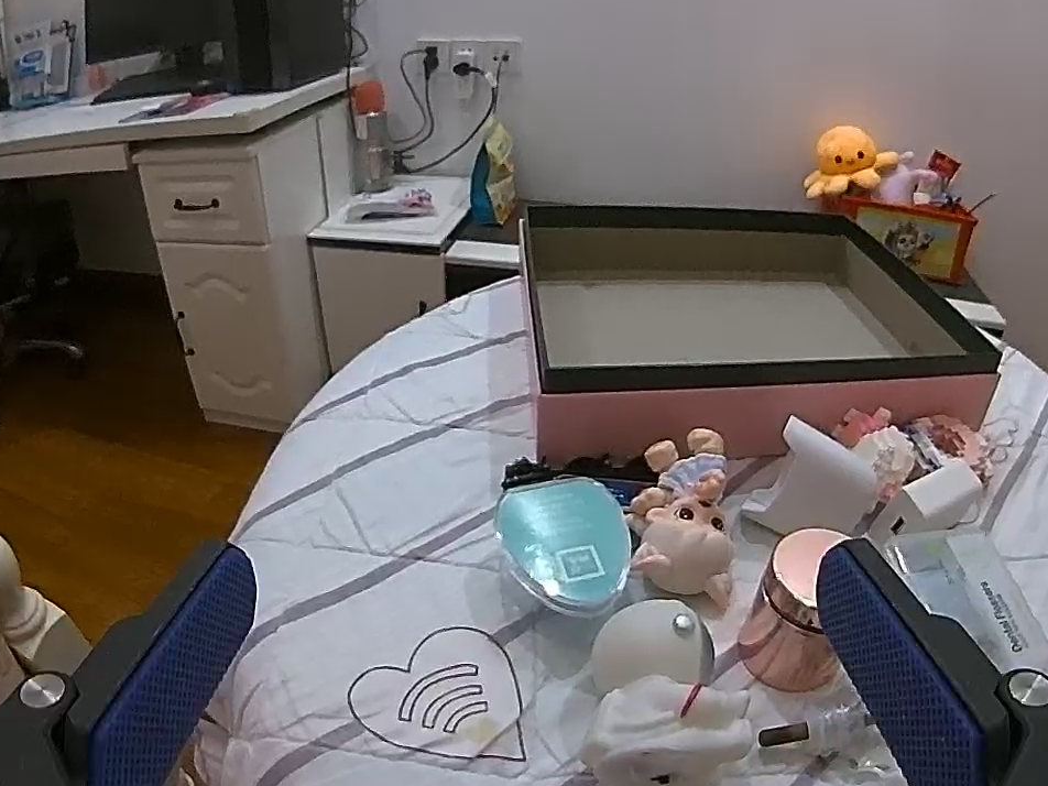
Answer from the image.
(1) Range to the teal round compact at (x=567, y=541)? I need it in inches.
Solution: 10.3
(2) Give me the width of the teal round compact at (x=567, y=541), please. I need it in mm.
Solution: 52
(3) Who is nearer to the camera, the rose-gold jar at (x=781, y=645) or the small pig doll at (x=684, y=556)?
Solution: rose-gold jar
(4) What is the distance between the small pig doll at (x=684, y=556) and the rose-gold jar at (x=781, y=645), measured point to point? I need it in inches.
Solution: 2.2
